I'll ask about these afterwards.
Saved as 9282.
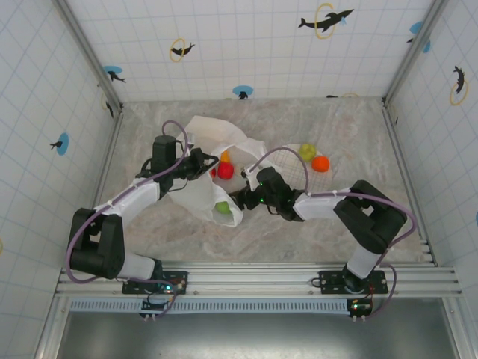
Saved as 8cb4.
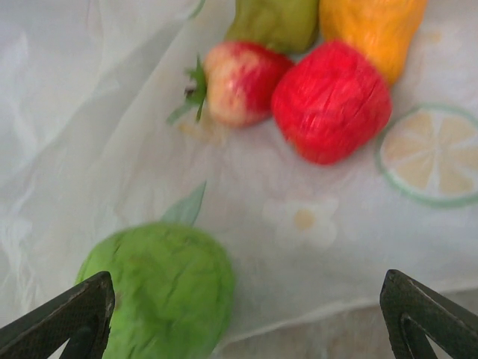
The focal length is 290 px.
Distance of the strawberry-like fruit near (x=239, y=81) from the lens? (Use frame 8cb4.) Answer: 179 millimeters
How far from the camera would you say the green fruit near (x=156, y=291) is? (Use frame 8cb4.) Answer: 111 millimeters
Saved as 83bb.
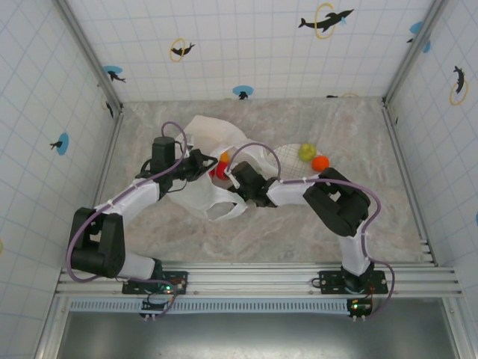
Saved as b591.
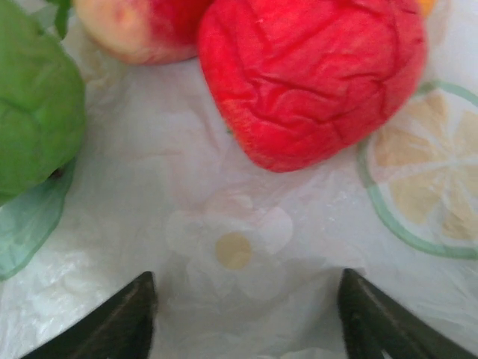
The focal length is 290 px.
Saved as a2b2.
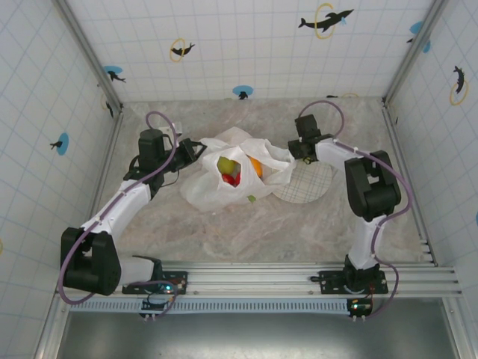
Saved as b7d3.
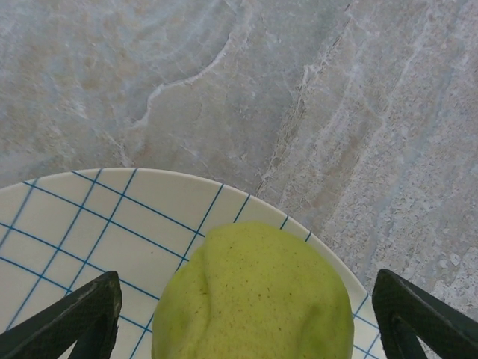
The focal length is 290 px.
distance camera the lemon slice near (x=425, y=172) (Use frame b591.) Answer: 106 millimeters
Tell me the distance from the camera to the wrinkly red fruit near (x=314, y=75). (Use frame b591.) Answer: 65 millimeters
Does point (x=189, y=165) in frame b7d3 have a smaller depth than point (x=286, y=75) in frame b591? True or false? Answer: false
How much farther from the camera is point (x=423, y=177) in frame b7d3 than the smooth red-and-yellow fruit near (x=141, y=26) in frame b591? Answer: 69 millimeters
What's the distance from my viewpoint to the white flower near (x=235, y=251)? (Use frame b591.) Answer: 101 millimeters
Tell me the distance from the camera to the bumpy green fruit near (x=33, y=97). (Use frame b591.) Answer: 75 millimeters
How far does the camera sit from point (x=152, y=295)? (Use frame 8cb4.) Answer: 110 millimeters
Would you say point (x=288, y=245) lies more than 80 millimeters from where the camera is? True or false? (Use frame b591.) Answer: true
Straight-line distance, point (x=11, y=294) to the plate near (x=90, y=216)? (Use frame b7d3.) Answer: 41 millimeters
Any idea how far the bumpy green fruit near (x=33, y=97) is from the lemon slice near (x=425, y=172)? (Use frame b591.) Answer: 127 millimeters
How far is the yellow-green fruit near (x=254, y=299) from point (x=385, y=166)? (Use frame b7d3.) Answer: 120 millimeters
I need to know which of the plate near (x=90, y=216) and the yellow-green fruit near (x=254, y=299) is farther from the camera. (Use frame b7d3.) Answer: the plate
